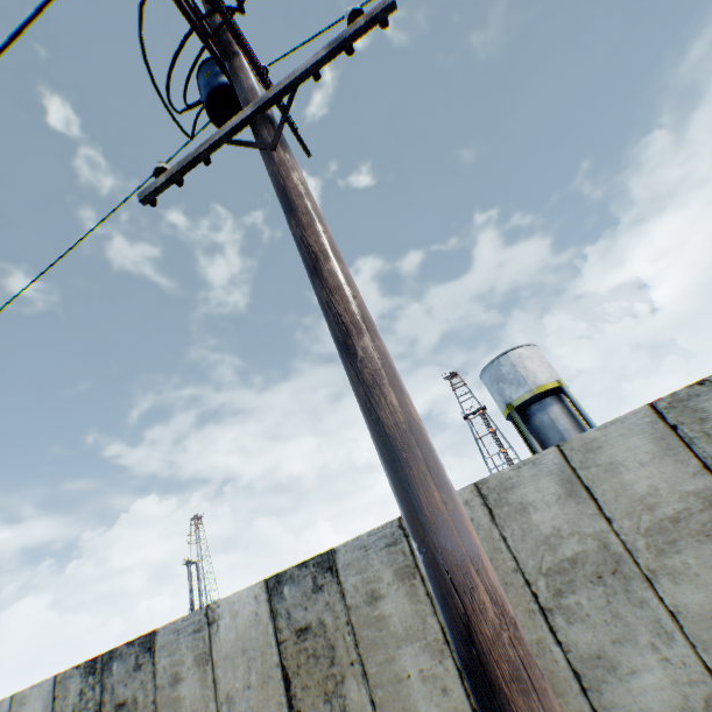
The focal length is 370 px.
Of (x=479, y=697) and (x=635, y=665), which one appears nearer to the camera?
(x=479, y=697)

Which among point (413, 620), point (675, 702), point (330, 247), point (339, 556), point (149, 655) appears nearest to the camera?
point (330, 247)

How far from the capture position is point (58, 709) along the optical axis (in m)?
6.56

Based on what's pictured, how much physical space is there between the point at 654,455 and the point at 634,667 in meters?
2.28

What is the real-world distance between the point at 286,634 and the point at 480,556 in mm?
5737

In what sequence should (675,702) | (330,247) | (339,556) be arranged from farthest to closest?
(339,556)
(675,702)
(330,247)

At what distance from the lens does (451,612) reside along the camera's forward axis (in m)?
1.11

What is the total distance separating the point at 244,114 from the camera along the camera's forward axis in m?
2.81

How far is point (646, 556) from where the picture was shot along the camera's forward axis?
4.23 m

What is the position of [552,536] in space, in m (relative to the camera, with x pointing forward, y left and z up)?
(4.65, -2.45, -2.25)

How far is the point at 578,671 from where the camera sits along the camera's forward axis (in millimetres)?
4076

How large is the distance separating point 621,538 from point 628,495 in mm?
507

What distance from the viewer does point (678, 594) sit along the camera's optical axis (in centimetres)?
400

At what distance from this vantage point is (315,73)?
2.61 m

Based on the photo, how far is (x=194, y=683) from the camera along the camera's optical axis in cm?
575

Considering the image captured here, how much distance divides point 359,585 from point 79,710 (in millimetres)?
5750

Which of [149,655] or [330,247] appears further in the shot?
[149,655]

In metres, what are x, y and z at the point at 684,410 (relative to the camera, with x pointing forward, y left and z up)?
(4.62, -4.03, -0.67)

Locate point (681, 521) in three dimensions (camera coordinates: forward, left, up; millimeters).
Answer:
(4229, -3665, -1868)

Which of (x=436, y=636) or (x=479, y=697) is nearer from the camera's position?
(x=479, y=697)

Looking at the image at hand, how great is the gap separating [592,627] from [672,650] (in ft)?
2.30

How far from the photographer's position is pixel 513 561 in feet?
15.5

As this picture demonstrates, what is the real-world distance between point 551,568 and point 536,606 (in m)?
0.48
